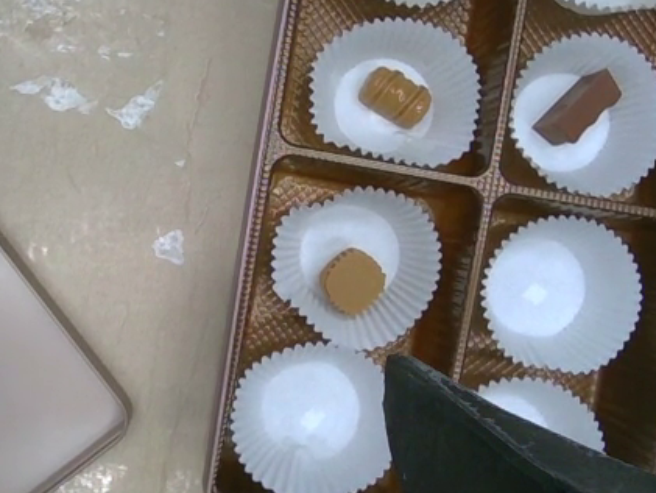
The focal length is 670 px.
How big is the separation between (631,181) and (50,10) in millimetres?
287

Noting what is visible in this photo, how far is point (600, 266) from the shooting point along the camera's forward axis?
34.1 centimetres

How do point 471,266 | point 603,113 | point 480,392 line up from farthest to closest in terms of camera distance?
point 603,113, point 480,392, point 471,266

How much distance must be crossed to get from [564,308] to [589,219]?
0.155 feet

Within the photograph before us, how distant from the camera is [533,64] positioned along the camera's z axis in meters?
0.325

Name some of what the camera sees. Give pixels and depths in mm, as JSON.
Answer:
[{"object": "box", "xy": [465, 183], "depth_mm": 300}]

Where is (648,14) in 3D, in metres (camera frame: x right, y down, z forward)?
(0.154, -0.113, 0.358)

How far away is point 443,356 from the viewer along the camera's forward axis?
0.321m

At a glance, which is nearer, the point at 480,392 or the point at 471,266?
the point at 471,266

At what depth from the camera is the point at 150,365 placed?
32.9 cm

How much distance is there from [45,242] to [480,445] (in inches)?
10.80

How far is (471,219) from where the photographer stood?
0.307m

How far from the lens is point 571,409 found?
0.330 meters

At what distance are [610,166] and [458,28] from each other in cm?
9.6

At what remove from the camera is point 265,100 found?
0.281m

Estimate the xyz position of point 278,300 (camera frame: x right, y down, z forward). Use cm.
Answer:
(-2.4, 2.5, 31.4)

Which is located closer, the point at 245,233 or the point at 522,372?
the point at 245,233

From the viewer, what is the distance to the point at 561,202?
12.29 inches
